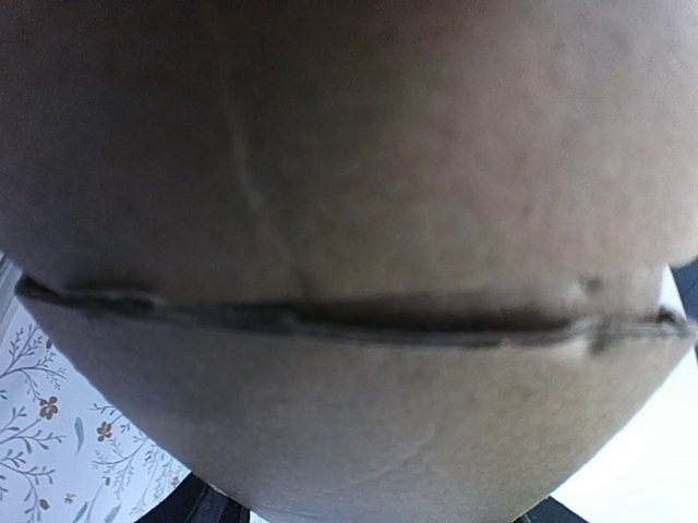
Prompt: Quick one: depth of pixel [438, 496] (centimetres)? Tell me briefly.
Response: Looks like 5.2cm.

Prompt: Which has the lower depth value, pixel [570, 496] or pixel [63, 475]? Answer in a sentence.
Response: Pixel [63, 475] sits closer.

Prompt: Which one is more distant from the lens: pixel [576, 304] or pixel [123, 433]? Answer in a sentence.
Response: I think pixel [123, 433].

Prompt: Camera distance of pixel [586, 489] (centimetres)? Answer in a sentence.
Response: That's 56.0cm.

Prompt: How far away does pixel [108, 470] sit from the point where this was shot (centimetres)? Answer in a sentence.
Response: Pixel [108, 470] sits about 24.1cm away.

